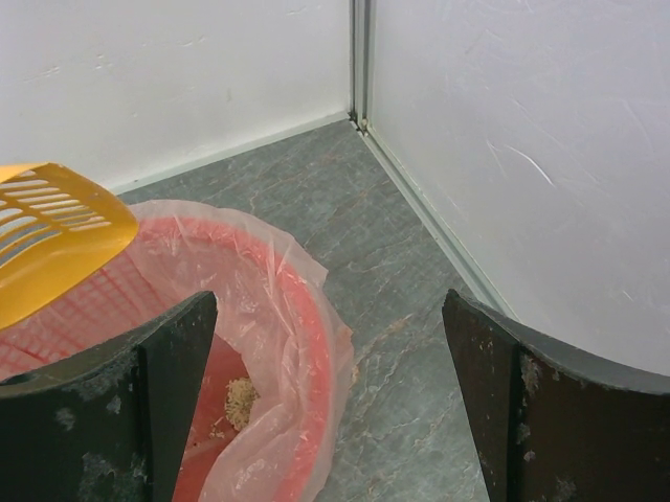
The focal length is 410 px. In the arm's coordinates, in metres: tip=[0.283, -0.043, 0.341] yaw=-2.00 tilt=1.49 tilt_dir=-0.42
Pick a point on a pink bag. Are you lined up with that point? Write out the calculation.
Pink bag: at (283, 335)
Spot straight below the gripper: (341, 397)
Error right in the image ≈ -0.042 m
Error up in the image ≈ 0.050 m
Image right, in the arm's axes = (cos(yaw), sin(yaw)) = (cos(-2.00), sin(-2.00)) = (-0.416, -0.909)
Image up, in the arm's axes = (-sin(yaw), cos(yaw)) = (0.909, -0.416)
Move = error right * image right + error up * image up = -0.042 * (-0.416, -0.909) + 0.050 * (0.909, -0.416) = (0.063, 0.017) m
Target = tip + move = (0.283, -0.043) + (0.063, 0.017) = (0.346, -0.026) m
Distance to move = sqrt(0.063^2 + 0.017^2) = 0.065 m
Lined up (within 0.02 m)? 0.065 >= 0.02, so no
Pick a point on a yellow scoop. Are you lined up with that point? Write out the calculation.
Yellow scoop: at (64, 225)
Spot straight below the gripper: (341, 397)
Error right in the image ≈ -0.130 m
Error up in the image ≈ 0.056 m
Image right, in the arm's axes = (cos(yaw), sin(yaw)) = (cos(-2.00), sin(-2.00)) = (-0.416, -0.909)
Image up, in the arm's axes = (-sin(yaw), cos(yaw)) = (0.909, -0.416)
Move = error right * image right + error up * image up = -0.130 * (-0.416, -0.909) + 0.056 * (0.909, -0.416) = (0.105, 0.095) m
Target = tip + move = (0.283, -0.043) + (0.105, 0.095) = (0.388, 0.052) m
Distance to move = sqrt(0.105^2 + 0.095^2) = 0.142 m
Lined up (within 0.02 m)? 0.142 >= 0.02, so no
